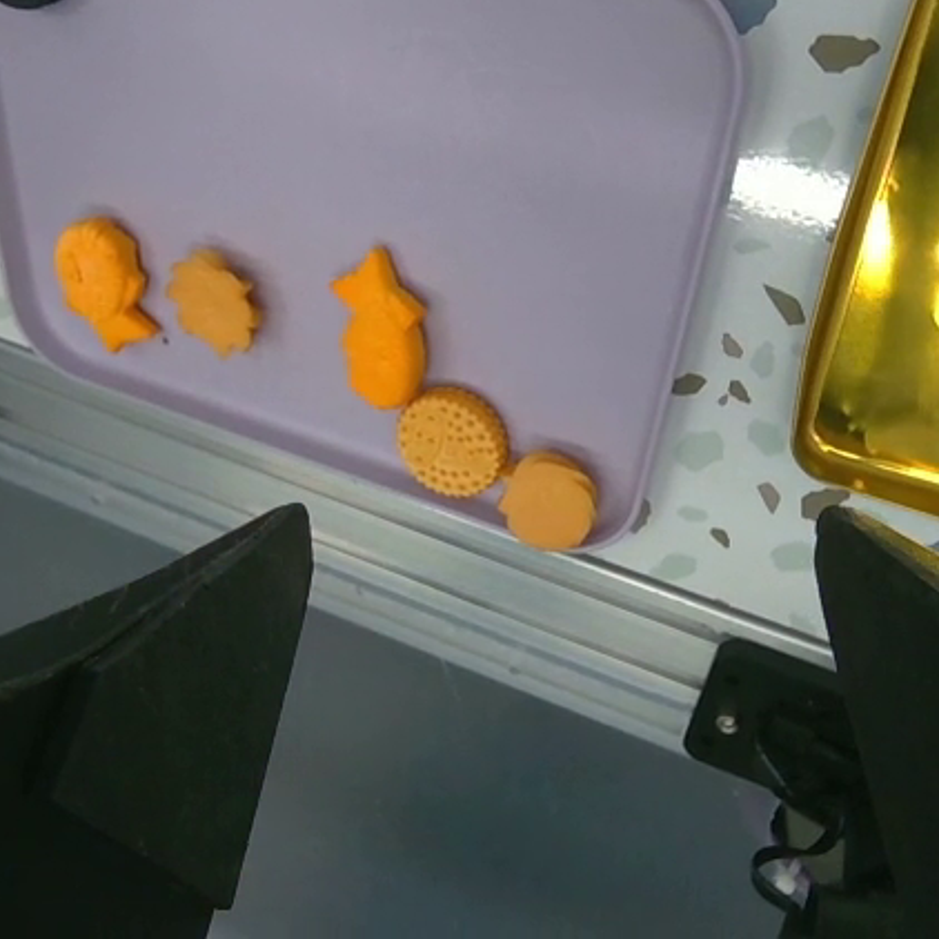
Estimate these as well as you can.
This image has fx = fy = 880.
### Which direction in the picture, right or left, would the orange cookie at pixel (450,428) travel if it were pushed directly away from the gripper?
left

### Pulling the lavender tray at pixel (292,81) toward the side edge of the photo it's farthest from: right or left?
right

